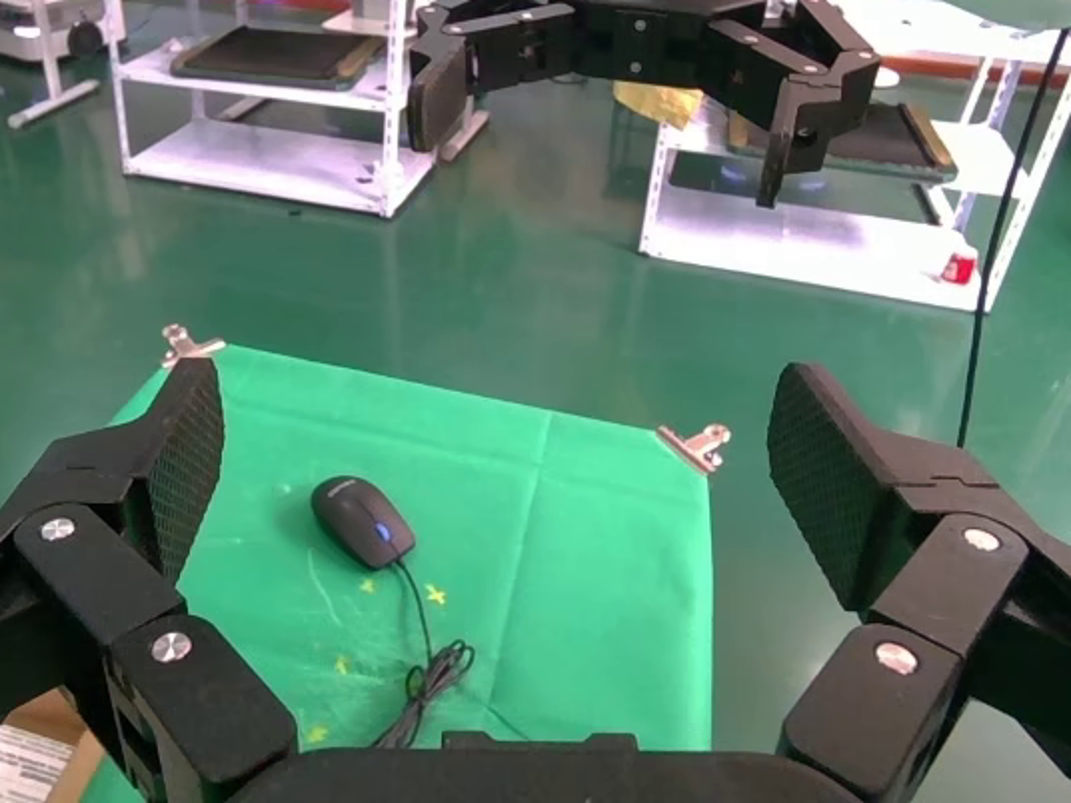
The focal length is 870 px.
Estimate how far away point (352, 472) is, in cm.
78.3
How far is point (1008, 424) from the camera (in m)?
1.804
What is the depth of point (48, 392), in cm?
179.1
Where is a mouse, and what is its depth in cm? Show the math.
Pixel: (356, 514)
Endpoints: (323, 481), (398, 556)
Size in the image = sqrt((398 - 323)^2 + (556 - 481)^2) = 106 px
Actual size: about 8.6 cm
Depth = focal length * actual size / size in the image = 870 * 8.6 / 106 = 70.6 cm
